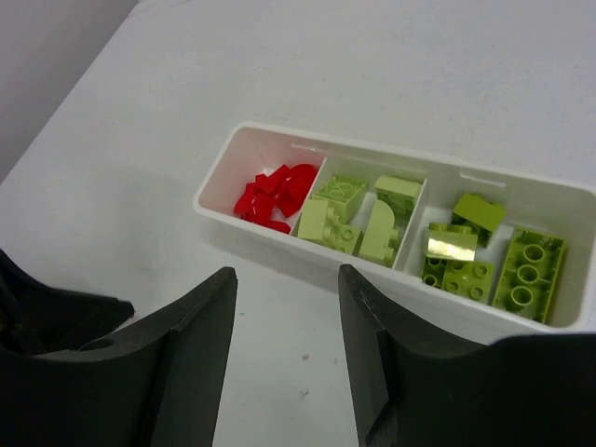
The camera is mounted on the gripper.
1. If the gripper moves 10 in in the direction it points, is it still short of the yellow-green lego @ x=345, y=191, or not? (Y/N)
N
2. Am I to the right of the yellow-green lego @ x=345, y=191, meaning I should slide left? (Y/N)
N
